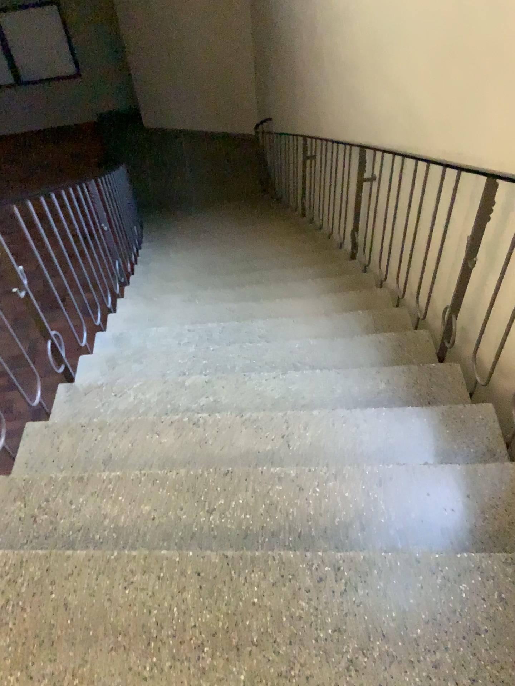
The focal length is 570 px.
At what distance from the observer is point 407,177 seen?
2906 millimetres

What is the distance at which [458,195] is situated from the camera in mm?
2223

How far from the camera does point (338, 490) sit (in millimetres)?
1615

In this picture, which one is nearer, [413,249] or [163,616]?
[163,616]

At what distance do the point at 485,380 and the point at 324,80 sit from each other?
3.10 m

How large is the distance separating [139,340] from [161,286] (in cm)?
99

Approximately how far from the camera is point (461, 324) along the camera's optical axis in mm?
2279

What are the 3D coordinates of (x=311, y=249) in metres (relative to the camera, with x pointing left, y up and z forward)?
(-0.44, 0.69, 4.53)

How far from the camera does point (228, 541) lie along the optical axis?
151cm

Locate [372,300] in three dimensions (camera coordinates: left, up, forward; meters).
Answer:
(-0.66, 0.20, 3.24)

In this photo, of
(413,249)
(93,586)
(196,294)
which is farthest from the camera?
(196,294)

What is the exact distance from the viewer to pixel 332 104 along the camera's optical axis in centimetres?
424

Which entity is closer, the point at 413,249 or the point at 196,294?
the point at 413,249

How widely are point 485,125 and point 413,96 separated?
74 cm

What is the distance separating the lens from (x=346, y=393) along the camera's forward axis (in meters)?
2.20

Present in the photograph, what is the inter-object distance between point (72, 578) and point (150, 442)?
2.18 feet

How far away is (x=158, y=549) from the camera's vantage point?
147cm

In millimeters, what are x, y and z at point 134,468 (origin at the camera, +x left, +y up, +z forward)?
(386, -421, 1806)

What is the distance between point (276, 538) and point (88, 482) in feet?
2.00

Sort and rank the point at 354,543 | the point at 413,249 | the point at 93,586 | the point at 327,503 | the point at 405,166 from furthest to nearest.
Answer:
the point at 405,166 > the point at 413,249 > the point at 327,503 > the point at 354,543 > the point at 93,586

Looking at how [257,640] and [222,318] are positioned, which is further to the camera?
[222,318]

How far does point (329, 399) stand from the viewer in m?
2.17

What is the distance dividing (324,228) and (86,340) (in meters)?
2.74
